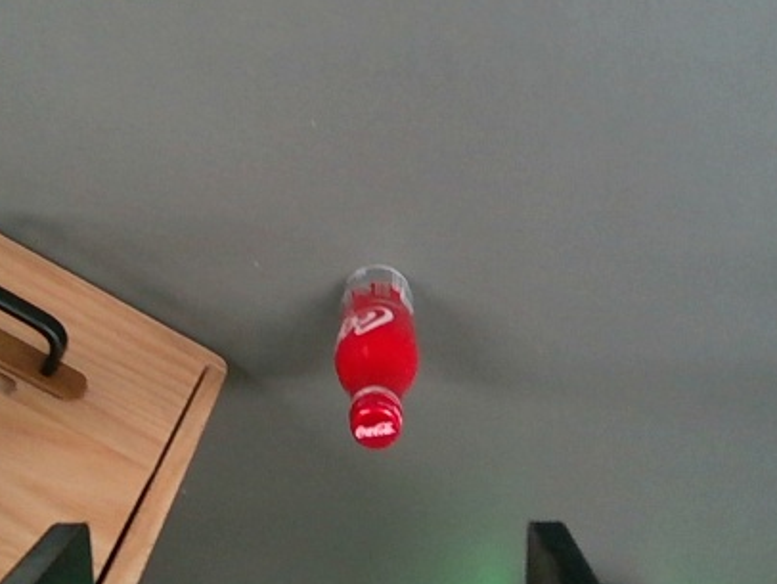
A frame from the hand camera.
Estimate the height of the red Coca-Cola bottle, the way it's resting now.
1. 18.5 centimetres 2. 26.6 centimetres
1
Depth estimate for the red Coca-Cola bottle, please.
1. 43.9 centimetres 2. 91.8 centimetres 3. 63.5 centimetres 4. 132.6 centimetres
1
